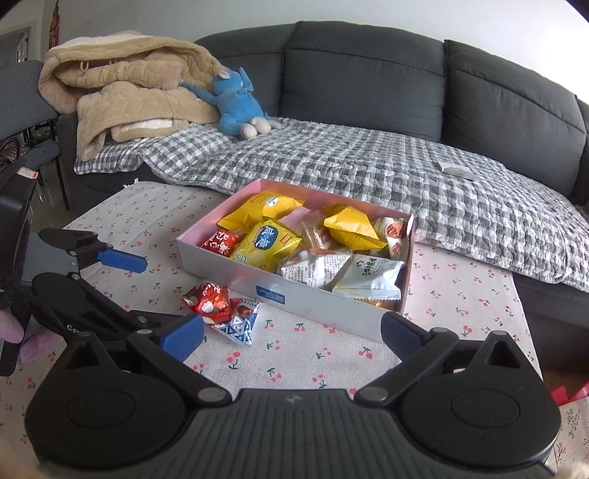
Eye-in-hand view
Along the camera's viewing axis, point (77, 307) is 13 centimetres out.
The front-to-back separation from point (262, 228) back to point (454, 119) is 39 centimetres.
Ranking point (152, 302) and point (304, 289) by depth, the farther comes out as point (152, 302).
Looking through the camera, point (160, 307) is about 28 centimetres away.
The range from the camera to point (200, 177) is 50 centimetres.
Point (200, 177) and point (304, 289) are 36 centimetres apart.
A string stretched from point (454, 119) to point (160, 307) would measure 93 centimetres.
